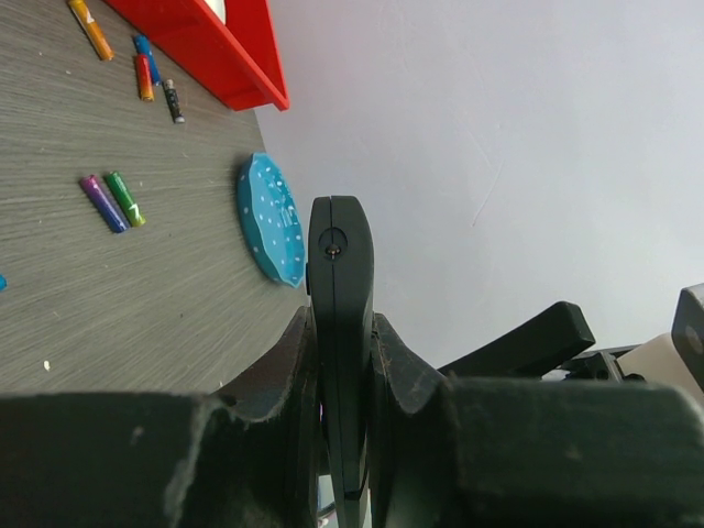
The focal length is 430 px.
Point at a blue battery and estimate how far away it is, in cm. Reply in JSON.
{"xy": [143, 46], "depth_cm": 39.3}
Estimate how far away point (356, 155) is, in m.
0.74
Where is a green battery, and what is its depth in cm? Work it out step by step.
Pixel: (116, 184)
Opposite edges: (110, 174), (140, 226)
Apparent span = sqrt((140 - 110)^2 + (226 - 174)^2) = 60 px
True span: about 4.2 cm
Depth = focal length * true span / apparent span = 430 * 4.2 / 60 = 30.1 cm
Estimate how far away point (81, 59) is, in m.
0.32
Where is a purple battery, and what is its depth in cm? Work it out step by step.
Pixel: (108, 211)
Opposite edges: (85, 177), (123, 231)
Apparent span = sqrt((123 - 85)^2 + (231 - 177)^2) = 66 px
True span: about 4.3 cm
Depth = focal length * true span / apparent span = 430 * 4.3 / 66 = 28.0 cm
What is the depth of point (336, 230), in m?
0.09
